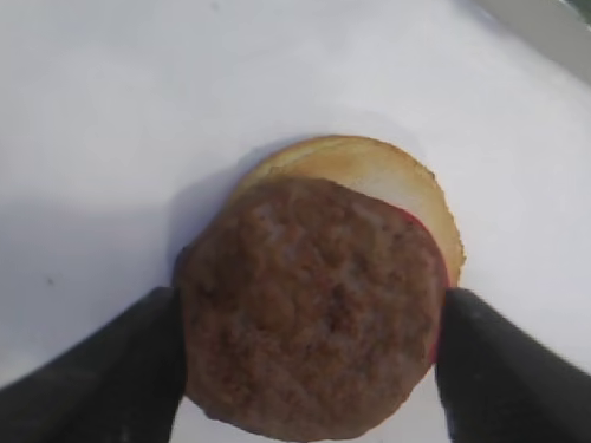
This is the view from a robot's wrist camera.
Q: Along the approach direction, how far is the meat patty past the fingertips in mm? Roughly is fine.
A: 46
